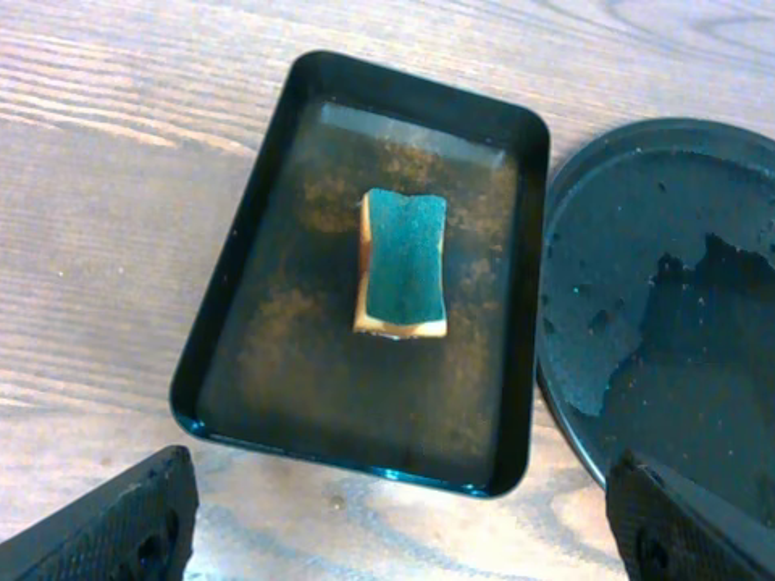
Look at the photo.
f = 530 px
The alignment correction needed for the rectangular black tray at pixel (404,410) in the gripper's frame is 1mm to the right and 127mm down.
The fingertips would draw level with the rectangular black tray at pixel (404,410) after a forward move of 176mm.
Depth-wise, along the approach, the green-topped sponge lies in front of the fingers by 202mm.
